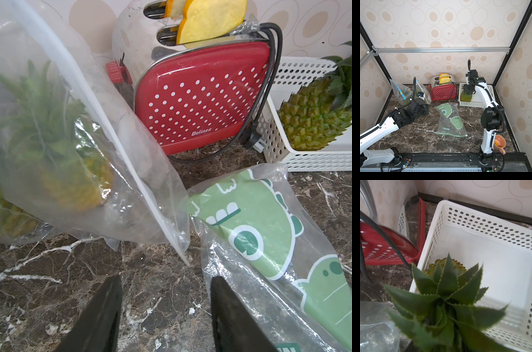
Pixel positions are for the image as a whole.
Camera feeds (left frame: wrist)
In the gripper's forward direction, the gap from the tips to the emptied zip-top bag near (260, 225) measures 13.8 cm.
In the left-right direction, the emptied zip-top bag near (260, 225) is displaced from the claw by 12.4 cm right.
